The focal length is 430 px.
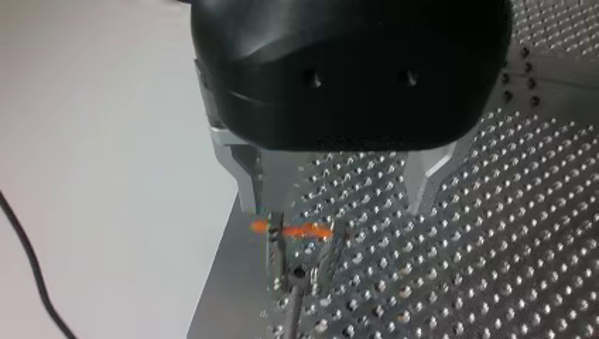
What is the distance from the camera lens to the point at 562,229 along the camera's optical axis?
38.2 cm

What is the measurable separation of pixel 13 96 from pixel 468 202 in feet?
1.561

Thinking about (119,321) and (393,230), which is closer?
(119,321)

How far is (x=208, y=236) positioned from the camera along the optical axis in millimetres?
363

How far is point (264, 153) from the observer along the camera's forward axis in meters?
0.409

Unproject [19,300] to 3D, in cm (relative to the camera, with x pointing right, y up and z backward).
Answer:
(-21.3, -8.8, -32.1)

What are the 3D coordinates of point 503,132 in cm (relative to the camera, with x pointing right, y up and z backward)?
(20.7, 5.3, -44.8)

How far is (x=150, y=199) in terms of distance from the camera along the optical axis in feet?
1.260

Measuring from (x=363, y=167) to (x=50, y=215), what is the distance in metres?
0.279

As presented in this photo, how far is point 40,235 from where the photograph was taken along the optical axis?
35.5 cm

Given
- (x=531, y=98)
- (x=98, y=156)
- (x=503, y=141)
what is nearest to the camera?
(x=98, y=156)

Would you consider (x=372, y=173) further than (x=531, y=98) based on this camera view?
No

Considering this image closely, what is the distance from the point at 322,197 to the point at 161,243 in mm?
142

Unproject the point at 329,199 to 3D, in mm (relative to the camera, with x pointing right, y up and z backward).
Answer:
(23, -15, -383)

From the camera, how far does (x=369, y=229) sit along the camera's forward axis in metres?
0.369

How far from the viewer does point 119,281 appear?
13.17 inches

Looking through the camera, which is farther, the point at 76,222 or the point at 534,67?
the point at 534,67

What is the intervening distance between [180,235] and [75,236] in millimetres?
84

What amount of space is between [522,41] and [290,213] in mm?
397

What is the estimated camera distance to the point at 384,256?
0.353 metres

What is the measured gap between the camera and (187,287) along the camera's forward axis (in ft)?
1.094

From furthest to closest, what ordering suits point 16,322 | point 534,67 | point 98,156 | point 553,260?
1. point 534,67
2. point 98,156
3. point 553,260
4. point 16,322

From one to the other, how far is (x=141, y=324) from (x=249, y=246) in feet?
0.316
